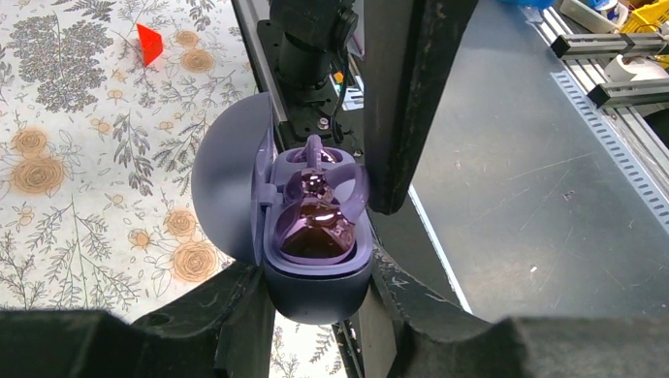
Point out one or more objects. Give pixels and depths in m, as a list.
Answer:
- purple charging case (315, 290): 0.095 m

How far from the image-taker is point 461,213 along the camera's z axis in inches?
19.07

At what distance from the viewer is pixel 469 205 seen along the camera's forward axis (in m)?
0.493

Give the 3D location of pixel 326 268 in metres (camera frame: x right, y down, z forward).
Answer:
(-0.002, 0.018, 0.094)

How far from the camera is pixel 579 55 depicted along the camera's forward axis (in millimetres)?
717

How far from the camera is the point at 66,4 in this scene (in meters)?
0.503

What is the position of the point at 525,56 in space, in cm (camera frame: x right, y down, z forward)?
(30.9, -21.5, 68.4)

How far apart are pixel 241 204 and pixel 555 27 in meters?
0.838

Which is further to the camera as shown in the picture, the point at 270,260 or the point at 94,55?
the point at 94,55

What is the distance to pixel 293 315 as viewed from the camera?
0.337 feet

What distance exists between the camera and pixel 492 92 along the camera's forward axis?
0.615m

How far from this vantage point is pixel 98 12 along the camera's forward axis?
20.07 inches

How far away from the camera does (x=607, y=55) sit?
0.739 meters

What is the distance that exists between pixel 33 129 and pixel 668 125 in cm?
90.9

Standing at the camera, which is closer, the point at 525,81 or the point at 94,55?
the point at 94,55

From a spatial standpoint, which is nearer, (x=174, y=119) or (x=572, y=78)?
(x=174, y=119)

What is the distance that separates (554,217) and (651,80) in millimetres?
372

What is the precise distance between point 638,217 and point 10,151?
2.424 ft
